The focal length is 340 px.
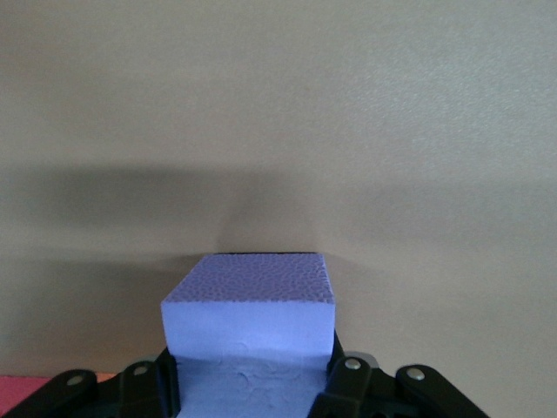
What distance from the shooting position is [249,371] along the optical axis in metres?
0.114

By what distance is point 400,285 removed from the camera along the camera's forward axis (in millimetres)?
177

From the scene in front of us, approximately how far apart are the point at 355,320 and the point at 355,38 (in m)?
0.142

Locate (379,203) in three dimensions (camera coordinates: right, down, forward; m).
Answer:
(0.050, -0.004, 0.169)

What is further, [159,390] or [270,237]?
[270,237]

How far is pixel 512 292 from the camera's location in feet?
0.571

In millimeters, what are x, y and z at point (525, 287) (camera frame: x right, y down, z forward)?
(127, 40, 173)

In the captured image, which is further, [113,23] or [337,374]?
[113,23]

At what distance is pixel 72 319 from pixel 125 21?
0.536 ft

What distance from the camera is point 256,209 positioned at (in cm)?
17.4

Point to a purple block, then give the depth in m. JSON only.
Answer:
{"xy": [249, 327], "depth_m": 0.111}

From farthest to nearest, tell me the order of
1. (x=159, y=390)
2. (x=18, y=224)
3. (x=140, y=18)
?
1. (x=18, y=224)
2. (x=140, y=18)
3. (x=159, y=390)

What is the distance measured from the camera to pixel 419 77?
15.7 cm

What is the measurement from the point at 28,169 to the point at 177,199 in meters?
0.082

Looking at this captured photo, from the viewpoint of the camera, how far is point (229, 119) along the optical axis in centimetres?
16.6

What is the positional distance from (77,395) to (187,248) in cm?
8.9

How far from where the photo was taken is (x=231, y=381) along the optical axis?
0.115 m

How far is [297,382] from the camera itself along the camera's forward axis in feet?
0.377
